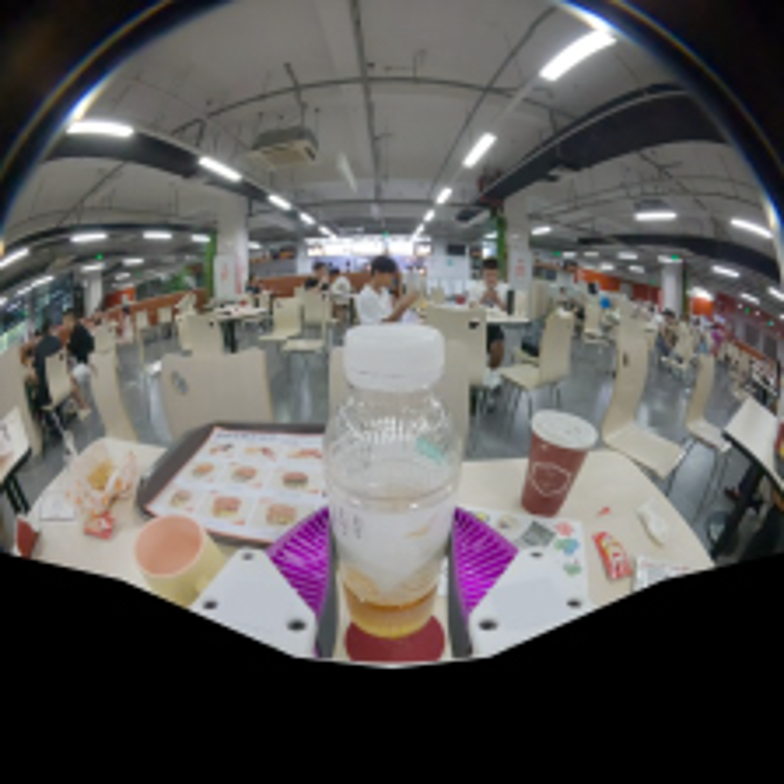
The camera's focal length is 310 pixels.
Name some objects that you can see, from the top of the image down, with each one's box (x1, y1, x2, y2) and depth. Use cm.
1. beige chair: [259, 298, 301, 343]; 336.2 cm
2. beige chair: [581, 301, 609, 346]; 424.4 cm
3. beige chair: [158, 308, 175, 340]; 527.6 cm
4. beige chair: [500, 312, 574, 420]; 168.5 cm
5. beige chair: [186, 315, 224, 357]; 190.3 cm
6. beige chair: [602, 332, 686, 490]; 116.0 cm
7. beige chair: [329, 340, 469, 448]; 75.1 cm
8. beige chair: [161, 350, 273, 438]; 70.3 cm
9. red paper cup: [522, 410, 598, 518]; 30.1 cm
10. beige cup: [136, 514, 224, 606]; 21.3 cm
11. red ketchup packet: [592, 532, 634, 581]; 23.6 cm

